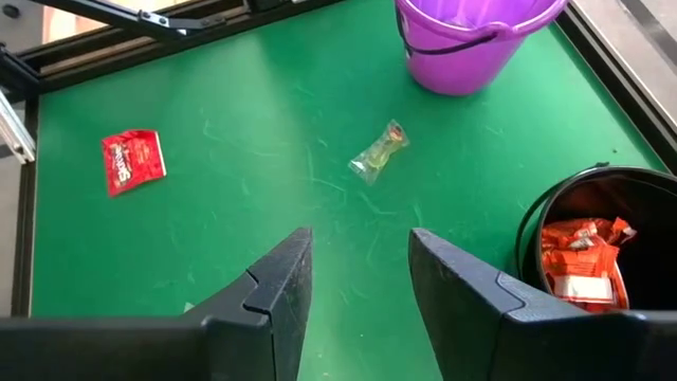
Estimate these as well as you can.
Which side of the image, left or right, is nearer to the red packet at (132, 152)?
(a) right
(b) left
b
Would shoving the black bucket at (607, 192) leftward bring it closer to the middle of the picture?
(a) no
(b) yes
b
